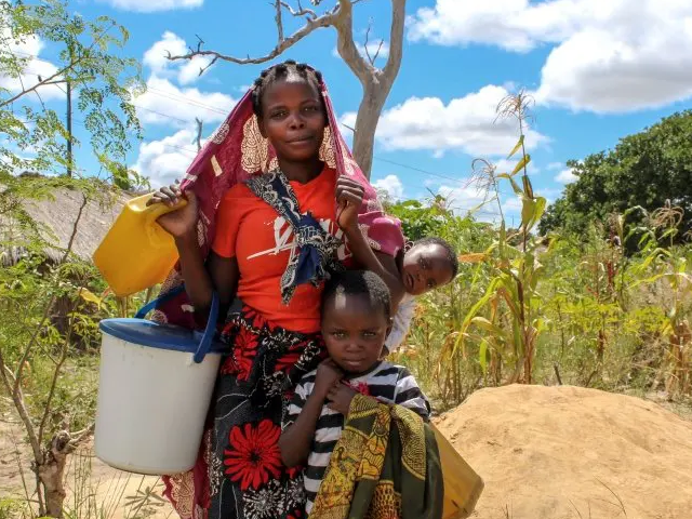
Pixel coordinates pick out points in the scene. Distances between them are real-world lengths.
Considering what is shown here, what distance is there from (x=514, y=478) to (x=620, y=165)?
16223 millimetres

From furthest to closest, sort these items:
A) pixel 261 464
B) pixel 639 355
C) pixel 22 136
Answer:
pixel 639 355 → pixel 22 136 → pixel 261 464

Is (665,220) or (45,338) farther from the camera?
(665,220)

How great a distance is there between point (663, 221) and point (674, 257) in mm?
930

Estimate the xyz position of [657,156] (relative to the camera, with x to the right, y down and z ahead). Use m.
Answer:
(7.20, -2.38, 17.70)

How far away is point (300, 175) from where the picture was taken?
2.00 meters

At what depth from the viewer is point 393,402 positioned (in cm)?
181

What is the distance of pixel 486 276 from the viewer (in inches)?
223

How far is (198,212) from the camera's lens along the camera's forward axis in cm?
197

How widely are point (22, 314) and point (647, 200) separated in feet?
56.7

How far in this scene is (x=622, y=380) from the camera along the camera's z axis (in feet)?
19.3

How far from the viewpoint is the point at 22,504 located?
3179mm

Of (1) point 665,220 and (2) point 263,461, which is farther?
(1) point 665,220

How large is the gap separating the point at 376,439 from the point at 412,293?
473 mm

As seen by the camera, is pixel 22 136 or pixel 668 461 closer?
pixel 22 136

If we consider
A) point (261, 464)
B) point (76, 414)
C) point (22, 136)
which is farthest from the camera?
point (76, 414)

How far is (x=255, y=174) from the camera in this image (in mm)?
2068

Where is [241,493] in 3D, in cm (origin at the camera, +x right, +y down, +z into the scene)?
(-25, 55, 185)

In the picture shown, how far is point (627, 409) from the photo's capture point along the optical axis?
159 inches

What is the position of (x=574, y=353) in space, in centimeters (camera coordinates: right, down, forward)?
(173, 71, 580)

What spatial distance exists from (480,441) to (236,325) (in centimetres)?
212

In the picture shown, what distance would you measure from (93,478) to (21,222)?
2110mm

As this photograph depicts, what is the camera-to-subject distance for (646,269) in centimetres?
656
